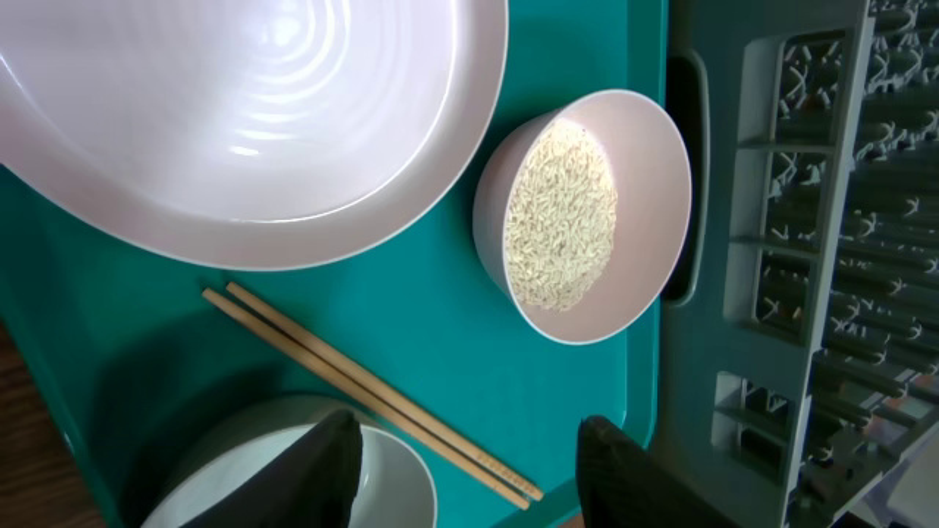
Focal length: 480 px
Lining my fingers up with the plate near <250, 131> takes a sideways move of 83 millimeters left.
Pointing the TCP at the plate near <250, 131> means moving it in the image up.
In this image, the thin wooden chopstick near <291, 329> sits on the gripper's left.
For the fingertips to be even with the thin wooden chopstick near <291, 329>, the arm must advance 101 millimeters.
Moving straight along its axis, the tool tip reaches the level of the plate near <250, 131> after 113 millimeters.
